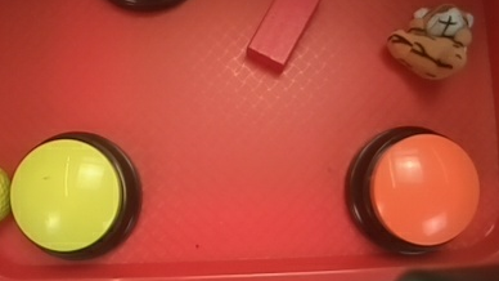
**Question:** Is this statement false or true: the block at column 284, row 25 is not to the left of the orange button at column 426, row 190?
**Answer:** false

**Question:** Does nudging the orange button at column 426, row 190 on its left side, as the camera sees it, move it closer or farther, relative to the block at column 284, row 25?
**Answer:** farther

